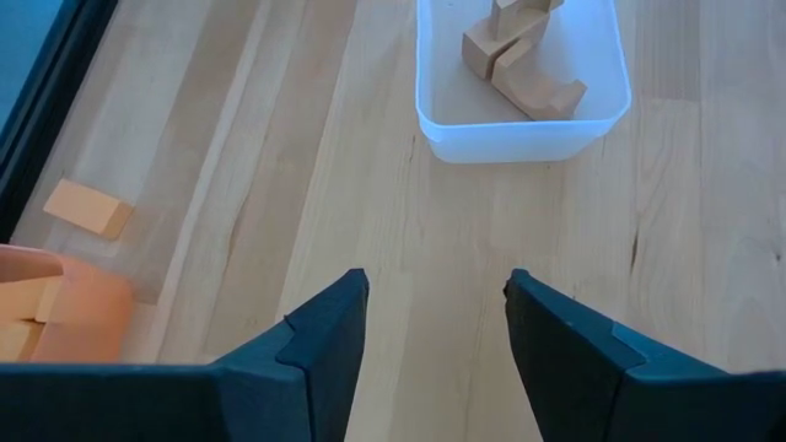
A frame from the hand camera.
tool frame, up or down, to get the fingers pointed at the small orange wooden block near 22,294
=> For pointing at the small orange wooden block near 22,294, the required vertical shift in the gripper frame is down.
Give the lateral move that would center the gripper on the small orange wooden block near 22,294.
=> Roughly 26.6 centimetres left for the small orange wooden block near 22,294.
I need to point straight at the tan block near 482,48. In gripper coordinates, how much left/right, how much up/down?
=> The sideways and vertical offset from the gripper's axis to the tan block near 482,48 is 5.3 centimetres right and 7.8 centimetres up.
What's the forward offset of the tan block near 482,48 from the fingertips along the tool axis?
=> About 22.5 centimetres, forward only.
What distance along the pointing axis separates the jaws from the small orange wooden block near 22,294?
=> It's 13.9 centimetres.
